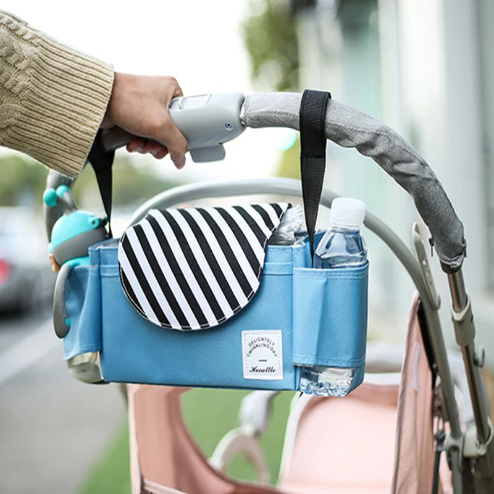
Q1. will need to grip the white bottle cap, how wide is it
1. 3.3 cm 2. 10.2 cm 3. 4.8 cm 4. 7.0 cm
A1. 1.

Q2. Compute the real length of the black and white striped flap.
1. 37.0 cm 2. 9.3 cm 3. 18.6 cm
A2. 3.

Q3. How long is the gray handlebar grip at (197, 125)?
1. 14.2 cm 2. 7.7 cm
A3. 1.

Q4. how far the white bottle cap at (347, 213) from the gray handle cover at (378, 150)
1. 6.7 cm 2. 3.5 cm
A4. 1.

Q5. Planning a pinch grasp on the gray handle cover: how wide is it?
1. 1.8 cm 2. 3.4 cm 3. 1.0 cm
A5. 2.

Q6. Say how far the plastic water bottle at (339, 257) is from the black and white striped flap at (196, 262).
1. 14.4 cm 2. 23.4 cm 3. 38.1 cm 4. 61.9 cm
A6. 1.

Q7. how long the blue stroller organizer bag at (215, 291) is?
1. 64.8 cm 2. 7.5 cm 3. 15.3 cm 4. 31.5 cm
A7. 4.

